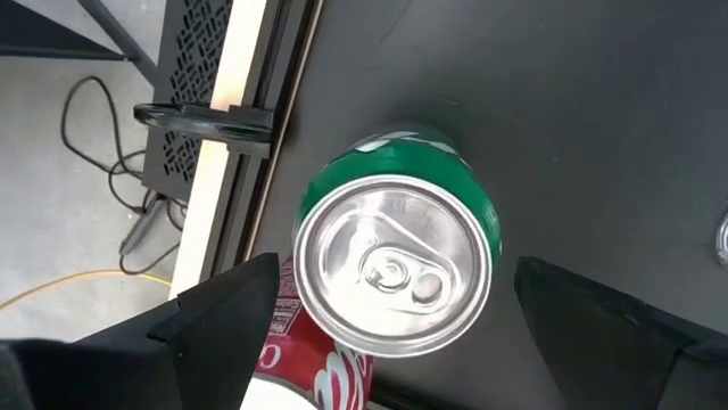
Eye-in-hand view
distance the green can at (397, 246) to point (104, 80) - 55.6 inches.
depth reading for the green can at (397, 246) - 3.8 inches.
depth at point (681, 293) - 8.2 inches.
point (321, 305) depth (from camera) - 4.1 inches.
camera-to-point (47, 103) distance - 47.5 inches.
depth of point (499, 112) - 7.7 inches.
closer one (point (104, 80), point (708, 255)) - Point (708, 255).
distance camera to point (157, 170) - 21.9 inches.
